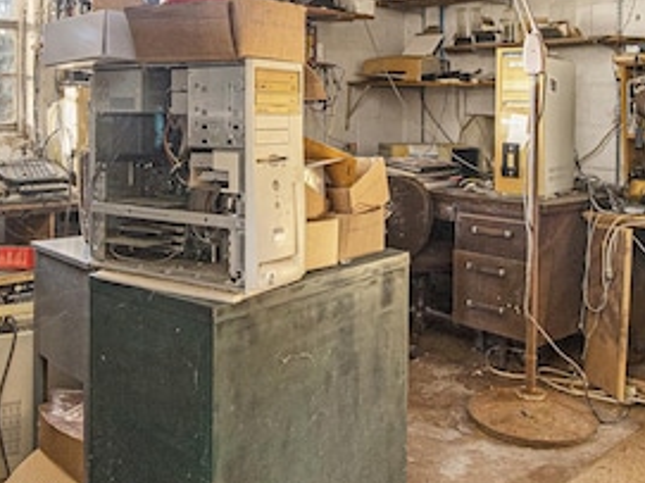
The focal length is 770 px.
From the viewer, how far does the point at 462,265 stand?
387 centimetres

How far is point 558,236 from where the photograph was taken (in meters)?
3.63

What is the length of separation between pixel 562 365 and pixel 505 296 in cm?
47

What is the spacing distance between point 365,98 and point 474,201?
152cm

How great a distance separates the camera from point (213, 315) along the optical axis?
160 cm

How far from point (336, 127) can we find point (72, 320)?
9.40 ft

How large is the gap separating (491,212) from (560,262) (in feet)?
1.29

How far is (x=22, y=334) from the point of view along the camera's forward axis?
2670 mm

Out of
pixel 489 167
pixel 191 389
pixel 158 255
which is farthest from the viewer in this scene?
pixel 489 167

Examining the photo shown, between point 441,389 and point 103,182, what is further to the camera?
point 441,389

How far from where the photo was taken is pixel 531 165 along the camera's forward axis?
10.1ft

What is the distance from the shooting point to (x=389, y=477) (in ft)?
7.10

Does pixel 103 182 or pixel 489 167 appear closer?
pixel 103 182

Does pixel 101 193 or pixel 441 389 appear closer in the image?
pixel 101 193

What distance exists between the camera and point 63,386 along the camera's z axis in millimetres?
2721

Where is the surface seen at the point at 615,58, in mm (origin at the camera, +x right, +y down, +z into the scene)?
(1461, -918, 3796)

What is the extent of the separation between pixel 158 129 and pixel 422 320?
2.54m

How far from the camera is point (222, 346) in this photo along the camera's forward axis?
1.62 meters

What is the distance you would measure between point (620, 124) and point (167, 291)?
9.64 ft

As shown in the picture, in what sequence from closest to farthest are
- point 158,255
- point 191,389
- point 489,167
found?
1. point 191,389
2. point 158,255
3. point 489,167

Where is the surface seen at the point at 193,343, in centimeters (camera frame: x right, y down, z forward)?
(-27, 21, 164)

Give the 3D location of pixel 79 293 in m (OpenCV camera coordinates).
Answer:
(-0.71, 0.15, 2.27)

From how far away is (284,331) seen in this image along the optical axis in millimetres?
1767
